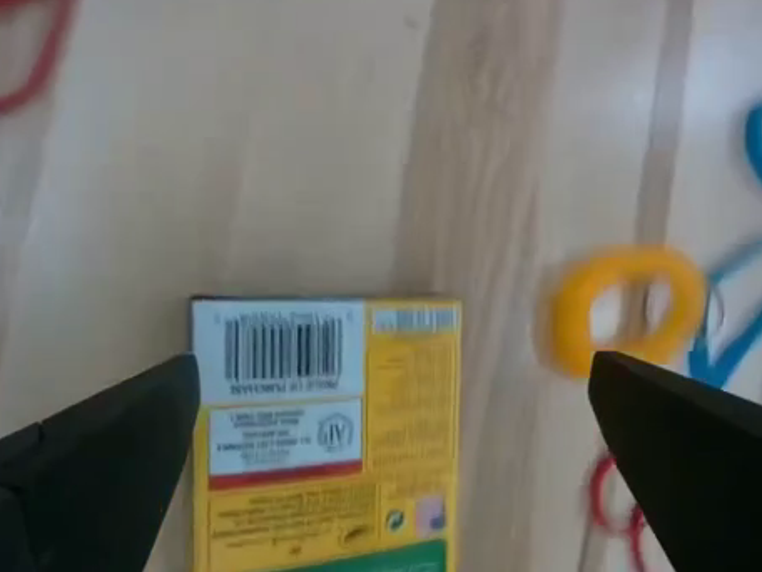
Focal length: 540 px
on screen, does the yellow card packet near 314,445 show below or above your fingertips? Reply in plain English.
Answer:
The yellow card packet near 314,445 appears below the fingertips in the image.
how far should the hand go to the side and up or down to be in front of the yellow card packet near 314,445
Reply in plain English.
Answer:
The lateral and vertical move bringing the gripper in line with the yellow card packet near 314,445 is 1.9 centimeters left and 2.6 centimeters down.
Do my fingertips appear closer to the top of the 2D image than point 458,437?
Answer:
Yes.
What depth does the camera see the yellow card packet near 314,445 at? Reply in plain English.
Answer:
From where the picture was taken, the yellow card packet near 314,445 is about 13.1 centimeters away.
